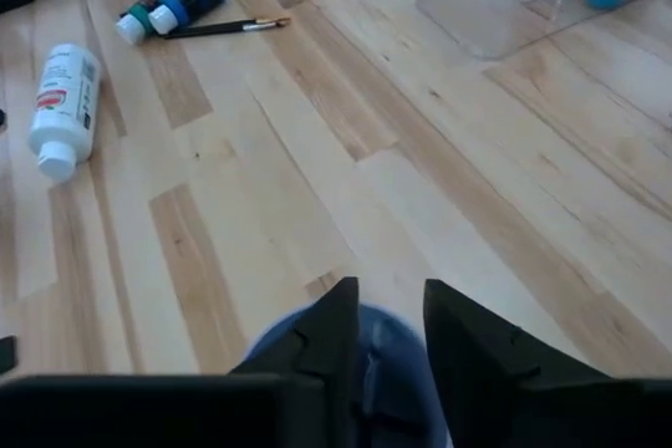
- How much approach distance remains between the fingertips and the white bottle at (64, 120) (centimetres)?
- 28.6cm
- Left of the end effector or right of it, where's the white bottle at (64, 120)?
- left
